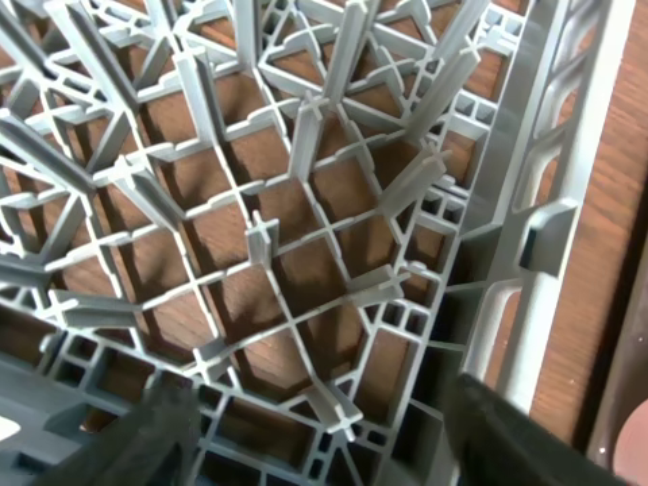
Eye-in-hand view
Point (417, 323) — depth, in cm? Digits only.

24.5

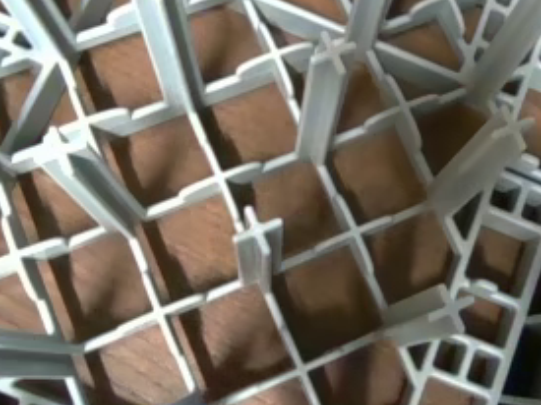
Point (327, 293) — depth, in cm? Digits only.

24.7

